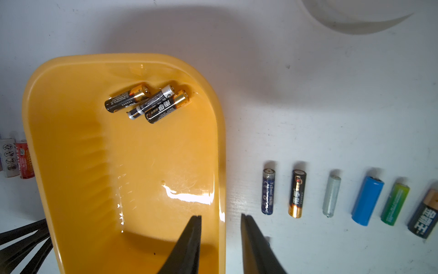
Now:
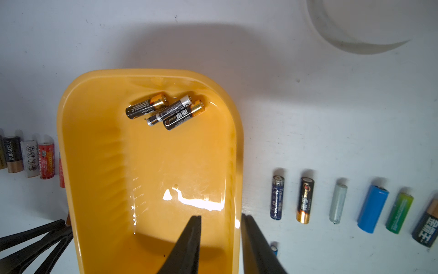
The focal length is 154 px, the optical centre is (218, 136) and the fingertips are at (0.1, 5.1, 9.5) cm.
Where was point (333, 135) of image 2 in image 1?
[326, 124]
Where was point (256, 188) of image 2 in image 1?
[247, 182]
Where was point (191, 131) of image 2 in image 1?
[176, 124]
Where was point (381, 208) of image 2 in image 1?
[375, 199]
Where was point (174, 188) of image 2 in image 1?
[161, 185]
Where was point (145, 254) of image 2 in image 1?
[134, 253]
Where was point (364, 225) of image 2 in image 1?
[358, 218]
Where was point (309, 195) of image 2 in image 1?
[301, 188]
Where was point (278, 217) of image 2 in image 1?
[269, 211]
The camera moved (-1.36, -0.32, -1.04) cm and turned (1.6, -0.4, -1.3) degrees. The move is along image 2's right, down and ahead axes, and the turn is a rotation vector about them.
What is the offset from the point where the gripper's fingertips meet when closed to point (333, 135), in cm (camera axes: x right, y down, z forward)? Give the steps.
Match in image 1: (326, 124)
Lens distortion: small
Without the rotation = (326, 124) rotated by (-1.6, 0.4, 1.3) degrees = (328, 131)
Parallax in x = 328 - 333 = -5 px, too small to triangulate
Estimated depth ~ 16.9 cm
Right of the camera = (x - centre x) * depth / focal length = (333 - 218) * 16.9 / 154 = 12.6 cm
Down from the camera = (y - centre y) * depth / focal length = (135 - 136) * 16.9 / 154 = -0.1 cm
From the fingertips = (right, down, depth) - fingertips = (12.6, -0.1, 16.9) - (0.1, 5.1, 9.5) = (12.5, -5.2, 7.4) cm
Would closing now pinch that exact spot? no
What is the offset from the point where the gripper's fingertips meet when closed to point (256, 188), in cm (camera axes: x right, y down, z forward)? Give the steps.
Match in image 1: (247, 182)
Lens distortion: small
Without the rotation = (247, 182) rotated by (-1.6, 0.4, 1.3) degrees = (247, 187)
Parallax in x = 247 - 256 = -9 px, too small to triangulate
Estimated depth ~ 19.0 cm
Right of the camera ~ 4.7 cm
Down from the camera ~ 6.0 cm
From the fingertips = (right, down, depth) - fingertips = (4.7, 6.0, 19.0) - (0.1, 5.1, 9.5) = (4.6, 0.9, 9.5) cm
Would closing now pinch that exact spot? no
